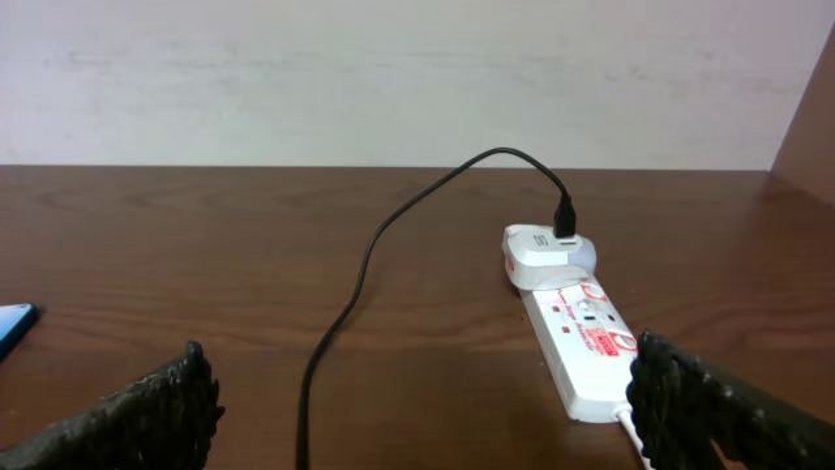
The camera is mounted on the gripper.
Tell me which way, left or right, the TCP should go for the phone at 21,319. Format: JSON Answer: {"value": "left"}
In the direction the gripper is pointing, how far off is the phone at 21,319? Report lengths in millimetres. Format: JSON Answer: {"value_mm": 196}
